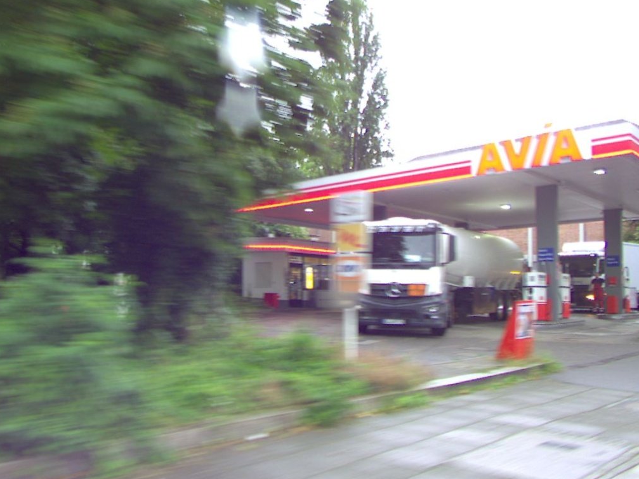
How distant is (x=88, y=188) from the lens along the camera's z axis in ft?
32.7

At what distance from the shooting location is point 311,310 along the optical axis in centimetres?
764

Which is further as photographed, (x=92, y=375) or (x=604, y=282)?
(x=604, y=282)

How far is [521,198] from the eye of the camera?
89.8 ft

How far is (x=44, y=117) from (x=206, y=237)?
130 inches

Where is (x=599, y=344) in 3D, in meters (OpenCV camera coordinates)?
(6.30, 2.34, 15.38)

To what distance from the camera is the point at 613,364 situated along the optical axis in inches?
460

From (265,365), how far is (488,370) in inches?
147

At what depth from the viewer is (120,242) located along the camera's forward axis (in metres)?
9.22

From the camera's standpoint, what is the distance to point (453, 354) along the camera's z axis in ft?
39.5

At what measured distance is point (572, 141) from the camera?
1933cm

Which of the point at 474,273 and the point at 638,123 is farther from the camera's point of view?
the point at 474,273

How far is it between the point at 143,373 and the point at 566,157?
52.7 feet

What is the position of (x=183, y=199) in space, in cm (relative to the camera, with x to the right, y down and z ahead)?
(-165, -46, 749)

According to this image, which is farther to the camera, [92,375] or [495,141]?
[495,141]

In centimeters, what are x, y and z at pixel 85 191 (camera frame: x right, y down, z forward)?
(-375, -75, 973)

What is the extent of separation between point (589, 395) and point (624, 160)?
14.2 metres

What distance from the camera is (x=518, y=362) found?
10.2m

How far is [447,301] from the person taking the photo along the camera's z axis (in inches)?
673

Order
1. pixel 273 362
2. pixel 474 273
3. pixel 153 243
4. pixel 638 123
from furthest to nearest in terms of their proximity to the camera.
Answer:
1. pixel 474 273
2. pixel 638 123
3. pixel 153 243
4. pixel 273 362

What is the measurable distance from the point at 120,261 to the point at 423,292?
8850 mm

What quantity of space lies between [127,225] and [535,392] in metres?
6.07

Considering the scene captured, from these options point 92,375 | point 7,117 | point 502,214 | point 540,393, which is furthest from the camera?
point 502,214
